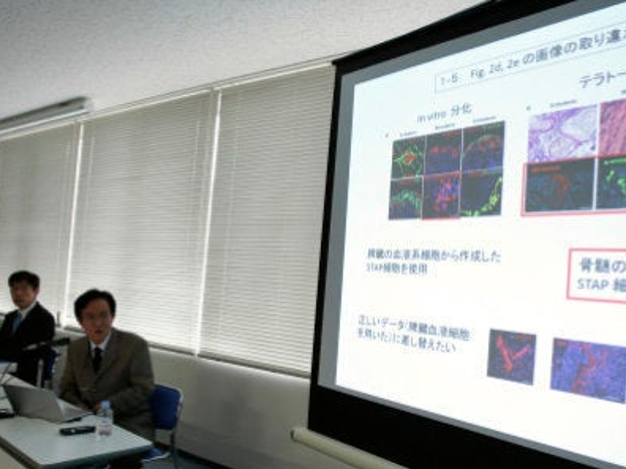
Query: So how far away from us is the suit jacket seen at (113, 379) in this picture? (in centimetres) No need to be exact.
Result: Roughly 321 centimetres.
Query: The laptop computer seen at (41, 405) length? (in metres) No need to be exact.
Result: Roughly 0.37 metres.
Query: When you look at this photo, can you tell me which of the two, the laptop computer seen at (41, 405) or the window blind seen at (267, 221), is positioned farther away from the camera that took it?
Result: The window blind.
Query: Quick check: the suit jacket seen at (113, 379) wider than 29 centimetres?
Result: Yep.
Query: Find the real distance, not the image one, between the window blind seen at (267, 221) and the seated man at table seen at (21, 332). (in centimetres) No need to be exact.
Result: Roughly 177 centimetres.
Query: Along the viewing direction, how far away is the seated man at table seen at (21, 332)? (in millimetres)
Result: Roughly 4059 millimetres.
